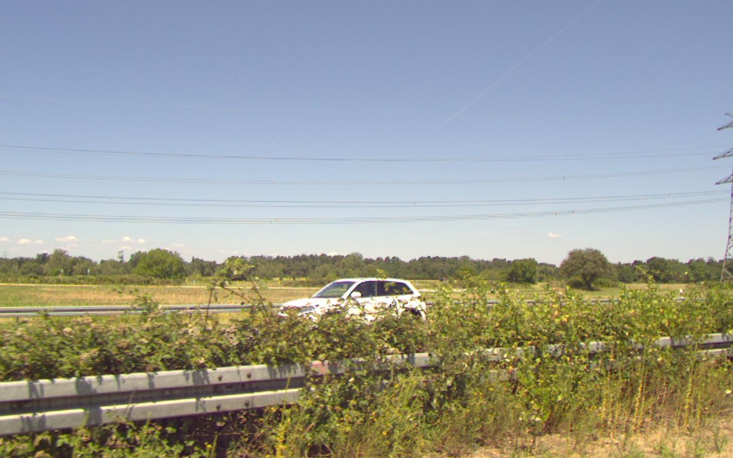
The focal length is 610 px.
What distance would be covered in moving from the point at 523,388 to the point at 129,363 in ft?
11.6

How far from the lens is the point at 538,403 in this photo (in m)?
5.66

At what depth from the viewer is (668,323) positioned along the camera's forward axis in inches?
296

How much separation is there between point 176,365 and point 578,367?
389 cm

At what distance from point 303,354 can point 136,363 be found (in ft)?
4.01

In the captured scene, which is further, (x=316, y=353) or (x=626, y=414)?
(x=626, y=414)

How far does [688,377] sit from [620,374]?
1212 mm

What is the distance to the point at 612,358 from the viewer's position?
21.4 feet

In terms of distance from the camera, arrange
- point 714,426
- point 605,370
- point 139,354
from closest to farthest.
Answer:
point 139,354
point 714,426
point 605,370

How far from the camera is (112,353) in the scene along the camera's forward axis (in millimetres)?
3732

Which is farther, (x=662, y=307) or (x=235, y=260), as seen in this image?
(x=662, y=307)

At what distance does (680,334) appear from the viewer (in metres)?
7.48

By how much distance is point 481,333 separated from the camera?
227 inches

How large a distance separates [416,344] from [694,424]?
9.14 ft

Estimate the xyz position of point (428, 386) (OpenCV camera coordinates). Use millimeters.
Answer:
(501, 1260, 5127)

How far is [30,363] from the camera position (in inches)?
144

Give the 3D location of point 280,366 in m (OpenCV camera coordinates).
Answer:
(-0.64, 0.96, 4.37)

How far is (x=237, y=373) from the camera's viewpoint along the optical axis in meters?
4.13

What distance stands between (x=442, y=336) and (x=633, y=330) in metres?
2.72

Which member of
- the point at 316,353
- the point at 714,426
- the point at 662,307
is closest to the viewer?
the point at 316,353

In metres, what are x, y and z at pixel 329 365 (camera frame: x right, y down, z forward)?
(-0.29, 0.99, 4.57)

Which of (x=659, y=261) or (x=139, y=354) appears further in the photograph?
(x=659, y=261)

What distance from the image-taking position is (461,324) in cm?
574
